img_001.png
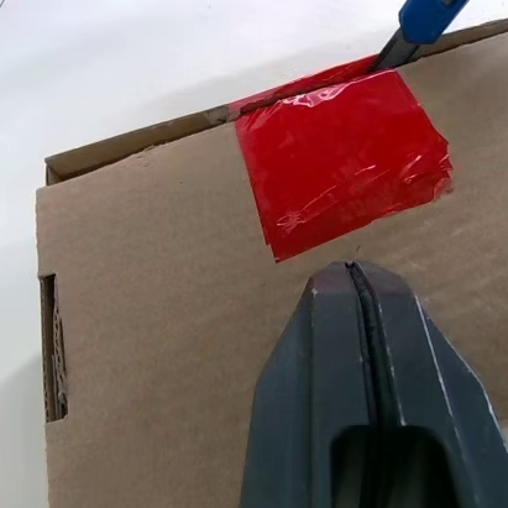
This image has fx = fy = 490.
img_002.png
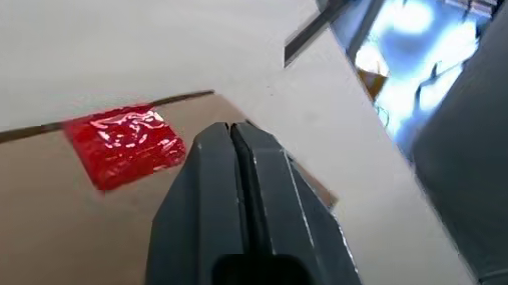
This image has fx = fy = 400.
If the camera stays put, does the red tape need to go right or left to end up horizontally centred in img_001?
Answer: Left.
